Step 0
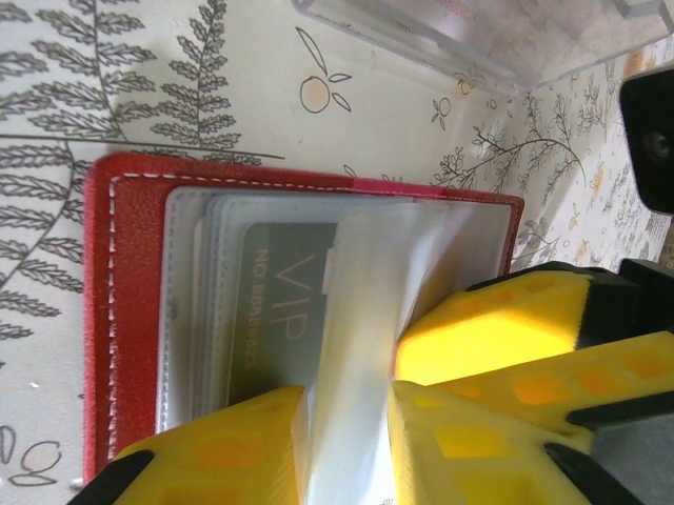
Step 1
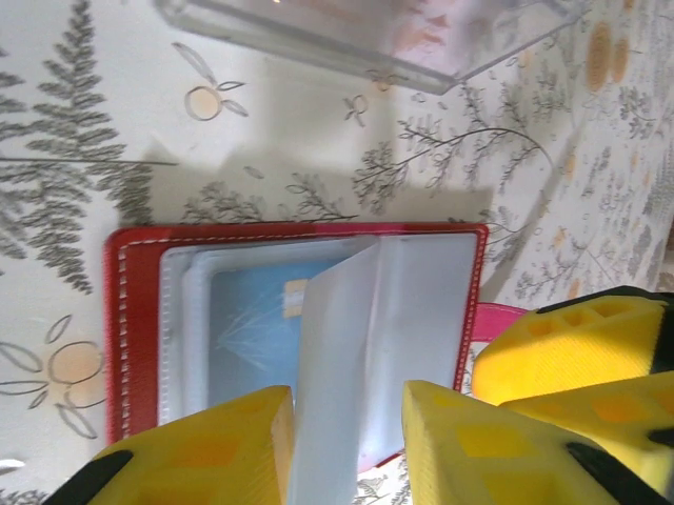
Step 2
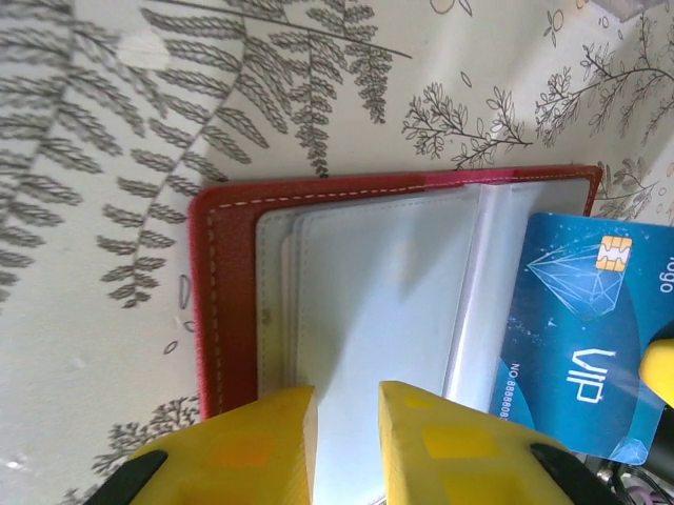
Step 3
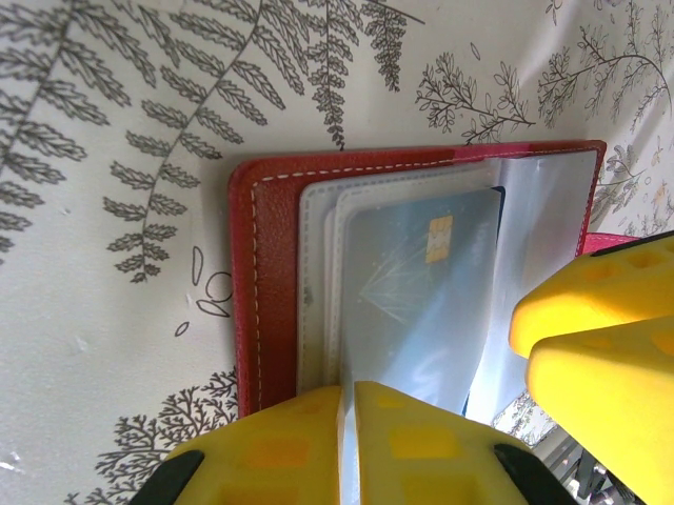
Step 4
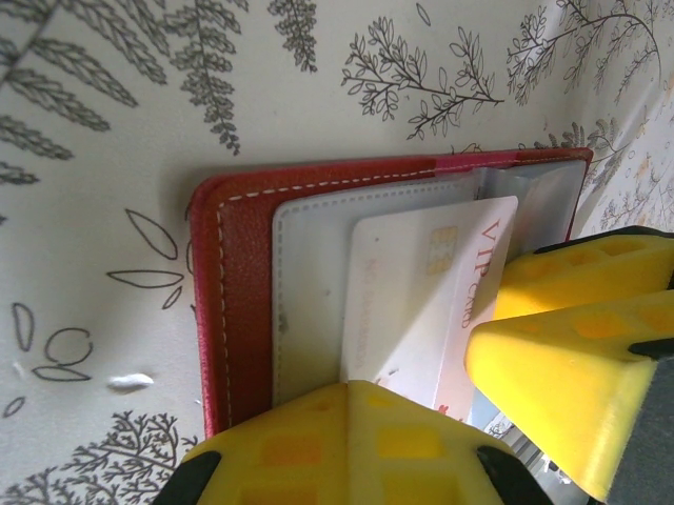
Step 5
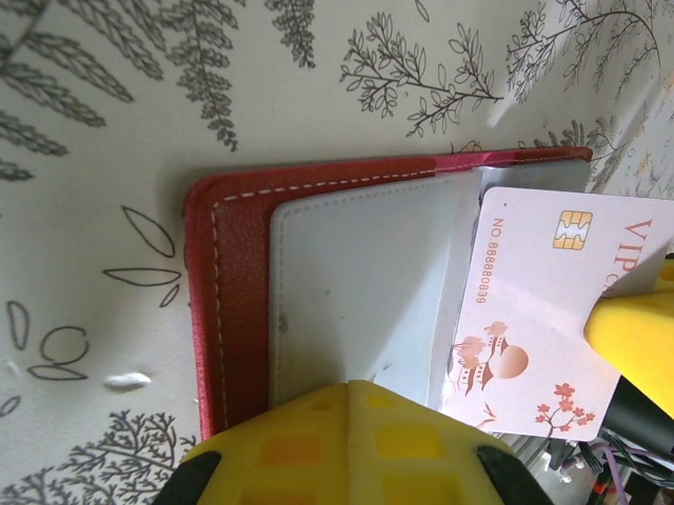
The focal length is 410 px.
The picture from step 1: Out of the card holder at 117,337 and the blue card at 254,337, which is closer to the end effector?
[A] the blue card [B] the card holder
A

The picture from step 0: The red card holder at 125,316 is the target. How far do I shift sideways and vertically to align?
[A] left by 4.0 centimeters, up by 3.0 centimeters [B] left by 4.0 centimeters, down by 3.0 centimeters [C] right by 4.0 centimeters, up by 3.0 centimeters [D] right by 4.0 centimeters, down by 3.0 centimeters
A

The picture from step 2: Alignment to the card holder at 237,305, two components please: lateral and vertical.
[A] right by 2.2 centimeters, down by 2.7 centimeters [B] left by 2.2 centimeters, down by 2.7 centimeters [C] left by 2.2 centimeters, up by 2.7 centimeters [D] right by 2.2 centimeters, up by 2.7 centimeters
C

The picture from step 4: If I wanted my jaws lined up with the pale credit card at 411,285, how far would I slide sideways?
right by 1.5 centimeters

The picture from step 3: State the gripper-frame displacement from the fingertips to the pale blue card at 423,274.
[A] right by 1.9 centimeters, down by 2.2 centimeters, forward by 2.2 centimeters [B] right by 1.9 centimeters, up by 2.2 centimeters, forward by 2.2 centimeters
B

